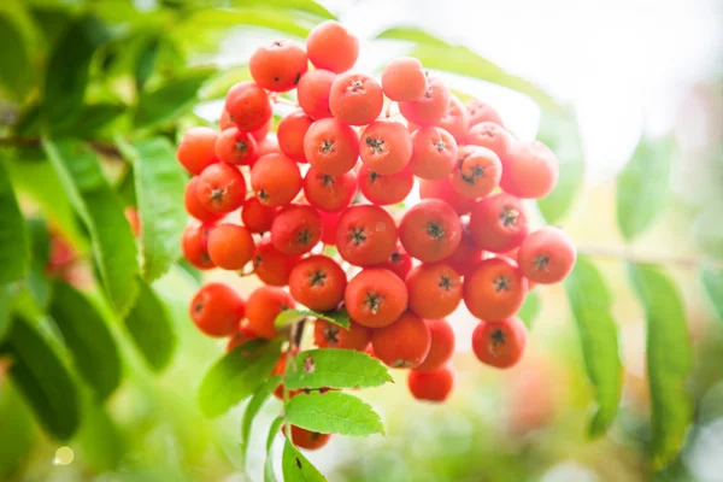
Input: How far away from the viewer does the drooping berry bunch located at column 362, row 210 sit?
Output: 13.1 cm.
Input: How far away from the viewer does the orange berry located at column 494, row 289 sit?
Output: 13.4 cm.
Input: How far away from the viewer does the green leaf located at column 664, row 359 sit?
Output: 17.2 cm.
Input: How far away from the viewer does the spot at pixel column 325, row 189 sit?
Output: 13.2 cm.
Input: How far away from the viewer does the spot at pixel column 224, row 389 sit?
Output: 14.9 cm.
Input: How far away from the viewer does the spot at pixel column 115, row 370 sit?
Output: 18.7 cm.
